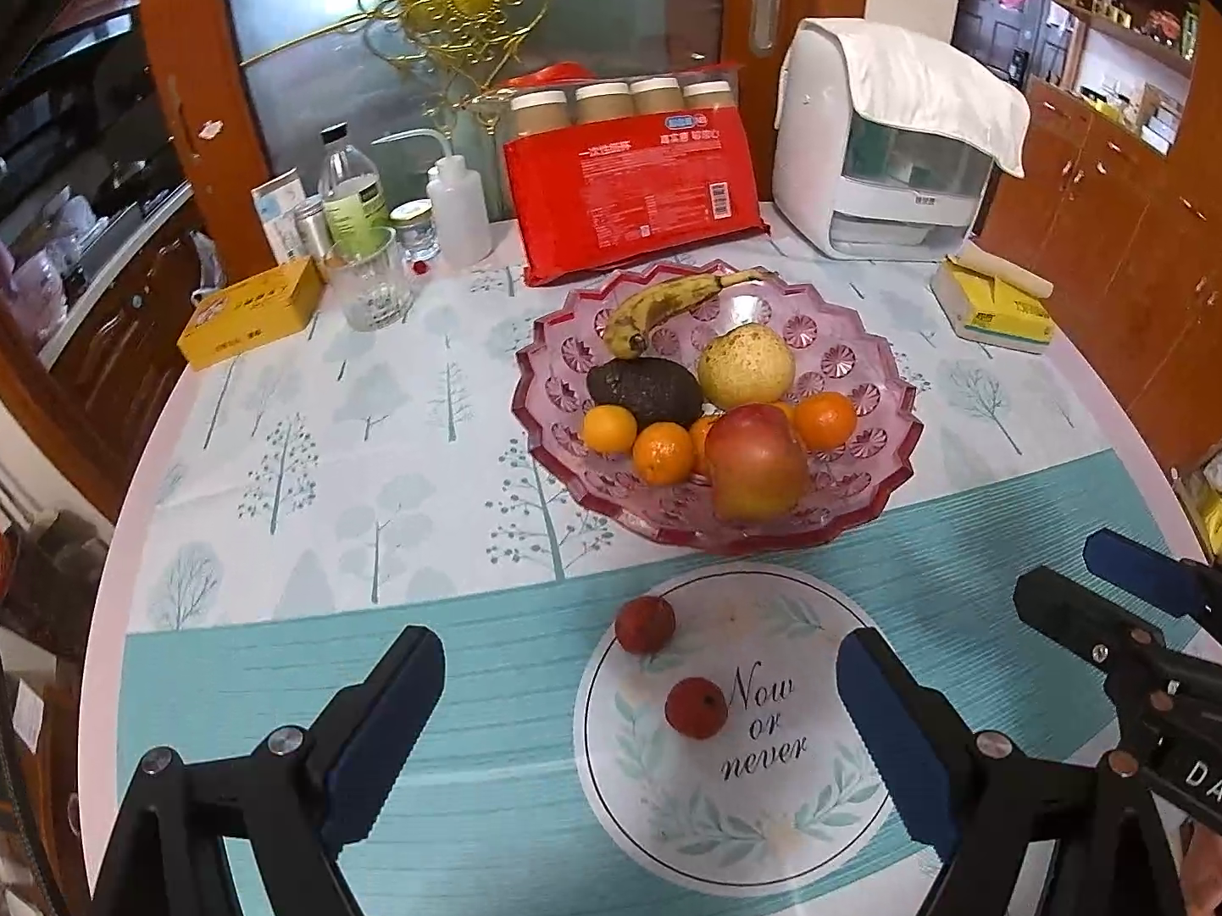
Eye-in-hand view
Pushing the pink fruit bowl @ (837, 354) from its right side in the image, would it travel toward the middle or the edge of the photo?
the middle
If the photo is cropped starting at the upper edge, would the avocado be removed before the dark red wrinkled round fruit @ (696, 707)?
yes
